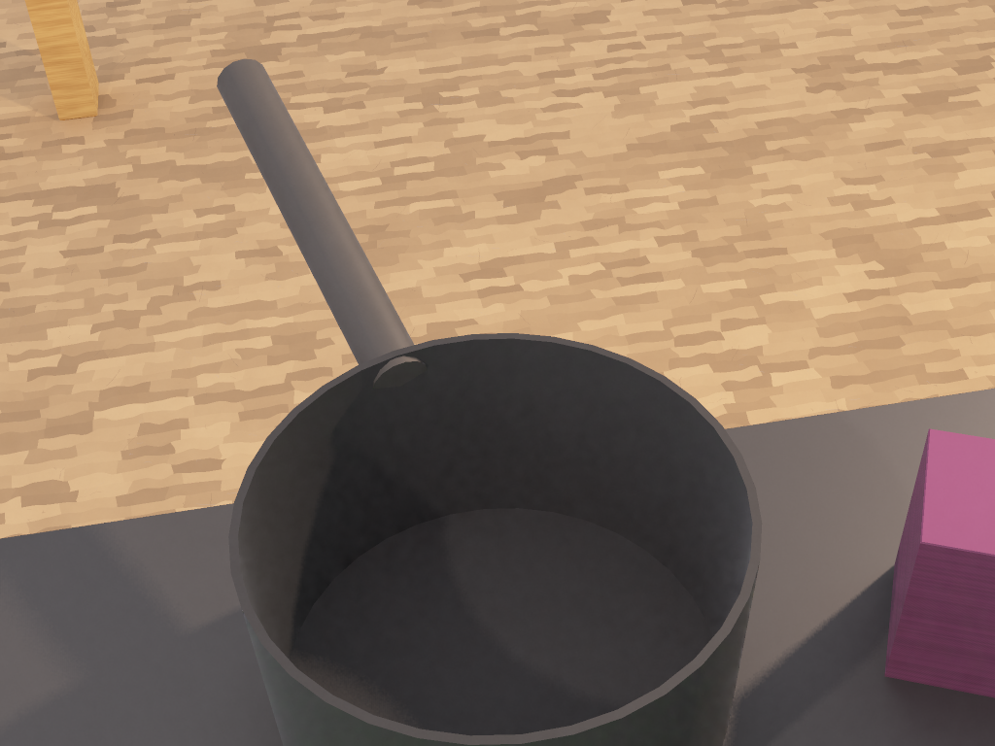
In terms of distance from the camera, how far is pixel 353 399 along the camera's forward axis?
52.0 cm

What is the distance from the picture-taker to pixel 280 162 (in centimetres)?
57.6

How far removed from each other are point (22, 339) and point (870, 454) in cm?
150.1

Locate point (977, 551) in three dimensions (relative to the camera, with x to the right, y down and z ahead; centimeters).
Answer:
(15.6, 5.8, 47.1)

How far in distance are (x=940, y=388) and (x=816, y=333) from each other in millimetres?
169

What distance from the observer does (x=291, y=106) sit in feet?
7.410

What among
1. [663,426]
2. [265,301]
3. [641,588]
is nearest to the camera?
[663,426]

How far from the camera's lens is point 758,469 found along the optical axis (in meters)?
0.602

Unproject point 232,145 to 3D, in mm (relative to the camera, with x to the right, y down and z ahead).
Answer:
(-399, -343, 2189)

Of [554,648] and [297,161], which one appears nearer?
[554,648]

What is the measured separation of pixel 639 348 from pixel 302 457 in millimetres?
1353

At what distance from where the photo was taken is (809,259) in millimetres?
1954

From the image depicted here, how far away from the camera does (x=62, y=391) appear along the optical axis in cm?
181.8

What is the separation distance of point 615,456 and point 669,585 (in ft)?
0.180

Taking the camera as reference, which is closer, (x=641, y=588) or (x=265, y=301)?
(x=641, y=588)

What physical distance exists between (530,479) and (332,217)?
12.8 cm

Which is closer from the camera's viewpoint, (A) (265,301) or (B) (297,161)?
(B) (297,161)

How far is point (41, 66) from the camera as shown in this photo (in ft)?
7.759

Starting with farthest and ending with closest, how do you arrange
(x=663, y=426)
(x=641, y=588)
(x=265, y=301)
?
(x=265, y=301)
(x=641, y=588)
(x=663, y=426)

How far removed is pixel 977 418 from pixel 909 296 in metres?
1.323

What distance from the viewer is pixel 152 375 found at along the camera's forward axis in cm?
183.4

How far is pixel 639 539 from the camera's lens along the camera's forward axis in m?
0.567

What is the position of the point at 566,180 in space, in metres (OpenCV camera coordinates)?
(0.100, -0.279, 2.099)
